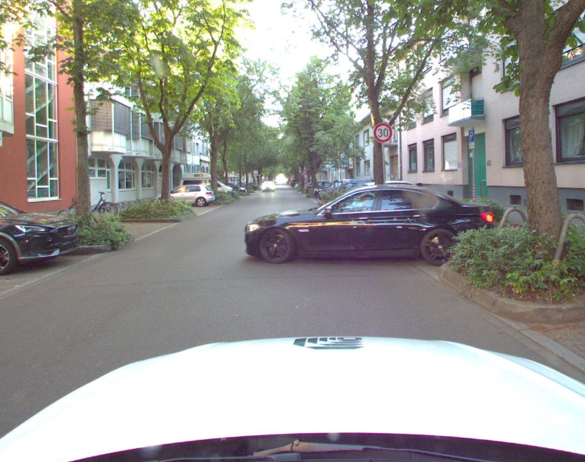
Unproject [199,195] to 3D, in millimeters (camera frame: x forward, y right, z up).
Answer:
(28837, -6152, 2458)

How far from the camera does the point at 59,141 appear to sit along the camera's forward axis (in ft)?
70.4

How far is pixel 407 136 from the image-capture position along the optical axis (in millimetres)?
28972

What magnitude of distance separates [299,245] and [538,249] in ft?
14.3

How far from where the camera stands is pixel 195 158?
52977mm

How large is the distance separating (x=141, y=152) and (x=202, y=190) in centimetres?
505

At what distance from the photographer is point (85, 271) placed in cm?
820

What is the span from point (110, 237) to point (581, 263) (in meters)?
9.90

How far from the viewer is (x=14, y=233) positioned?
26.4 ft

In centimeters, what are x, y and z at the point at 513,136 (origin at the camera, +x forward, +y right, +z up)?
(1622, 912, 382)

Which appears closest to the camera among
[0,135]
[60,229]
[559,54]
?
[559,54]

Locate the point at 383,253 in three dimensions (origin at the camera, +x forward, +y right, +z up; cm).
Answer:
(762, 168, -38)

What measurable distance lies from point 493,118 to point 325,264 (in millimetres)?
12966

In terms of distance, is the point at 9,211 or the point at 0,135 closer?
the point at 9,211

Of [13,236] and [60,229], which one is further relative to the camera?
[60,229]

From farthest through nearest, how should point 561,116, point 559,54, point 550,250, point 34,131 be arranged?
point 34,131
point 561,116
point 550,250
point 559,54

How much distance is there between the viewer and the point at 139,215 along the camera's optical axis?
17.8m

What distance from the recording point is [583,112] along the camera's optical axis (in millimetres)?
12230

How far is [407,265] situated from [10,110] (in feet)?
51.2

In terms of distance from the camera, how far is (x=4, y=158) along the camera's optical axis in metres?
17.4

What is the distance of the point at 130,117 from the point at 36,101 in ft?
22.3

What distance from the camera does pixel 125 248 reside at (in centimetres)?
1129

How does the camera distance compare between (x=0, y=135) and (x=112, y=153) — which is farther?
(x=112, y=153)
